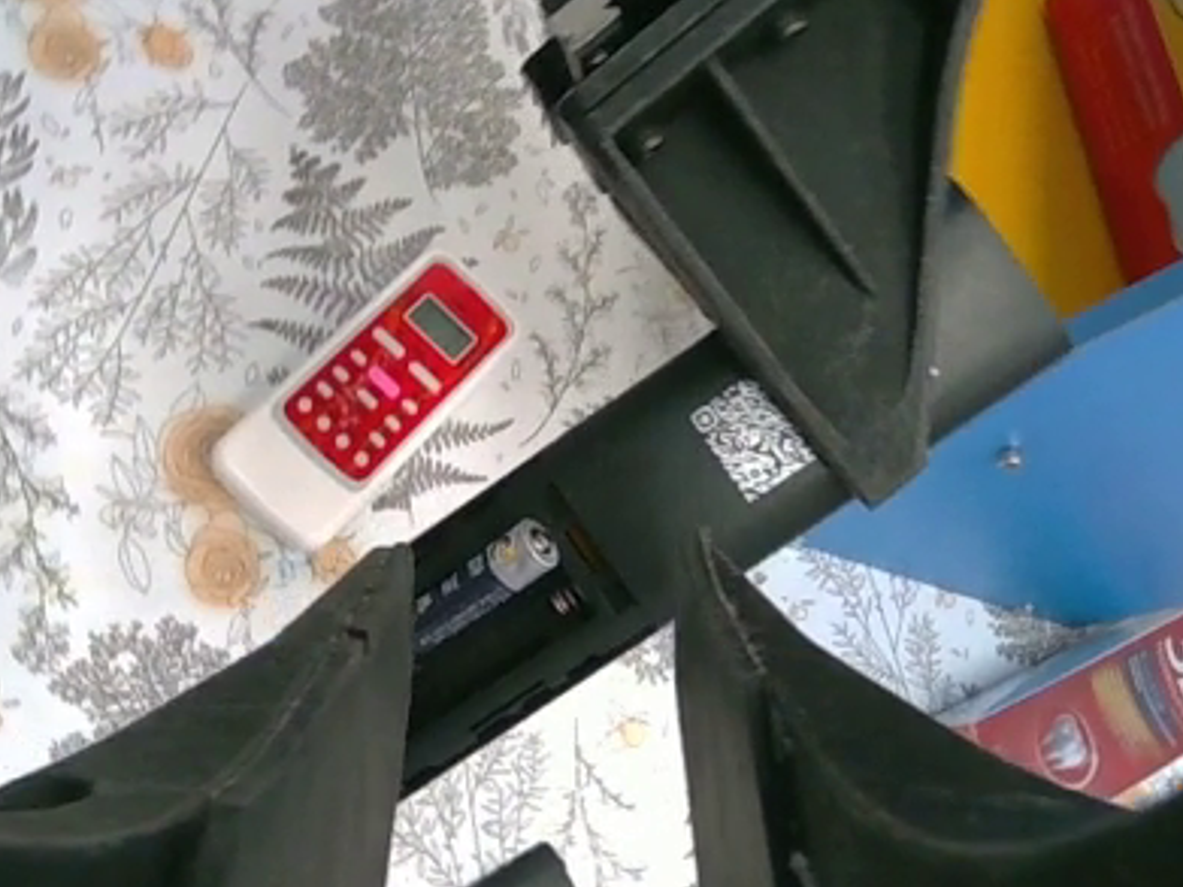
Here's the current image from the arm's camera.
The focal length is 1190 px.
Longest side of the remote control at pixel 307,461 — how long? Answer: 127 mm
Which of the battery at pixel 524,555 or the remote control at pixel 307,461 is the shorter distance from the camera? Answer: The battery
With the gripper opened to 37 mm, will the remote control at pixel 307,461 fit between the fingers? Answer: Nope
